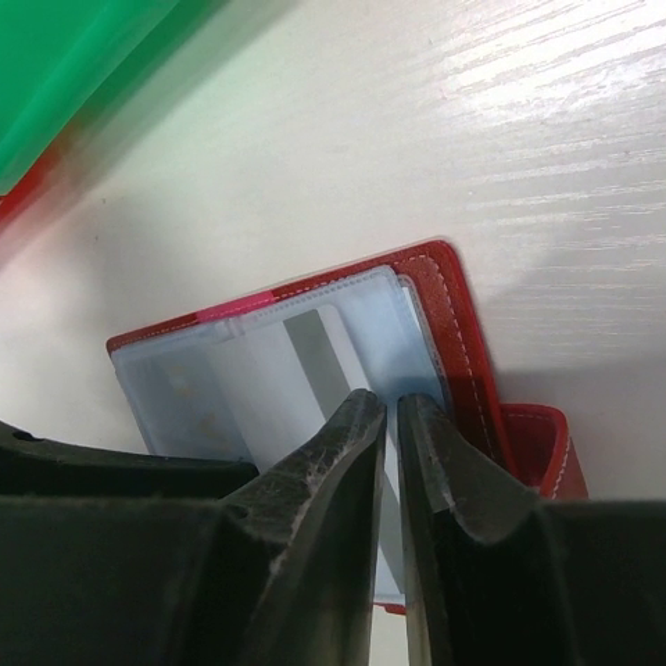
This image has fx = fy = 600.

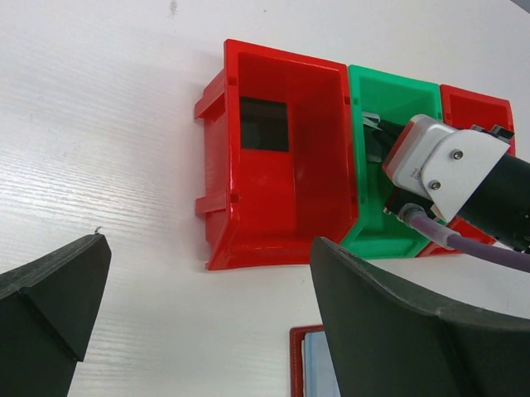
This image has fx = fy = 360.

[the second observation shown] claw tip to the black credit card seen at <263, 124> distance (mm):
246
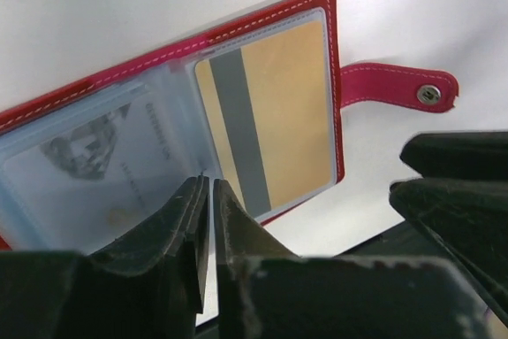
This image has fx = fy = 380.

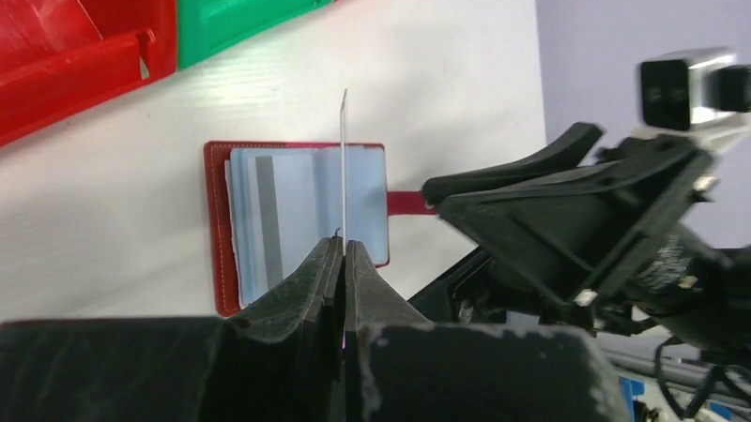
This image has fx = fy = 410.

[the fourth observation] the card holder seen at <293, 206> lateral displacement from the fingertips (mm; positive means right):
-39
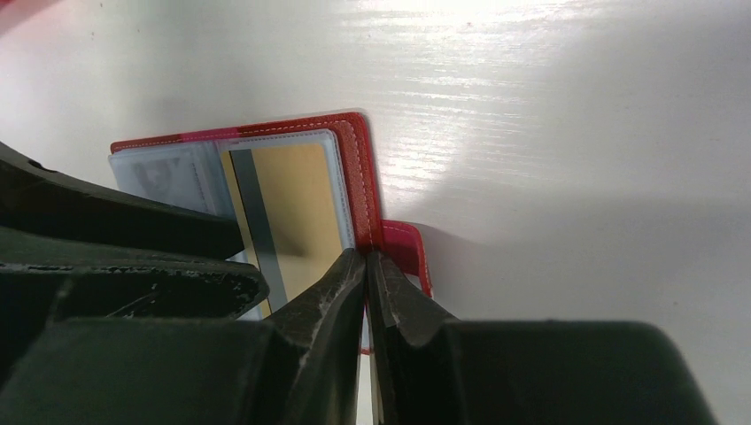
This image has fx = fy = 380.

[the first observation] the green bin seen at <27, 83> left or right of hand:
left
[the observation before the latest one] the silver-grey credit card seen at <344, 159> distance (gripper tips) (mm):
162
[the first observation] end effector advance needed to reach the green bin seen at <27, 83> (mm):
58
